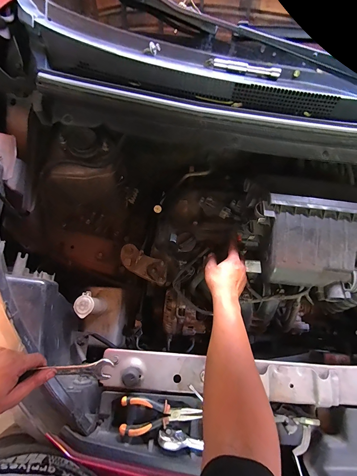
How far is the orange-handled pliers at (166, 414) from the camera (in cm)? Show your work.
Edges: (120, 404), (202, 410)
Actual span parallel to the image plane ~ 15.6 cm
Span in the image = sqrt((202 - 120)**2 + (410 - 404)**2) = 82 px
Focal length ~ 240 px
Distance = focal length * actual span / span in the image = 240 * 15.6 / 82 = 45.7 cm
